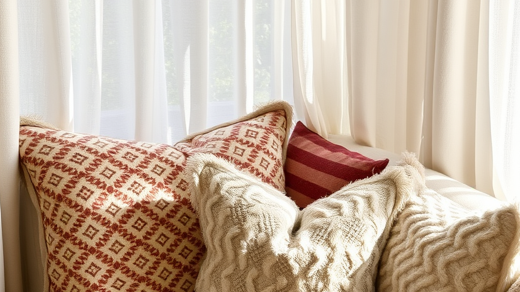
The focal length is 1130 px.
### How far away from the viewer does the cream textured knit pillow near (283, 263) sit?
2.22 meters, roughly.

### How far apart, point to point, are pixel (135, 245) and the geometric diamond pattern pillow near (130, 220)?
I get 0.05 meters.

### Estimate how far from the lens the dark red striped pillow near (322, 166) is.
I'd estimate 2.57 meters.

### Is pixel (191, 11) or pixel (249, 247) the nearer one?
pixel (249, 247)

### i need the depth for the geometric diamond pattern pillow near (130, 220)
Somewhere near 2.39 meters.

### How far apart, point to point, are the cream textured knit pillow near (283, 263) and the dark red striped pillow near (322, 166)?
It's about 0.42 meters.

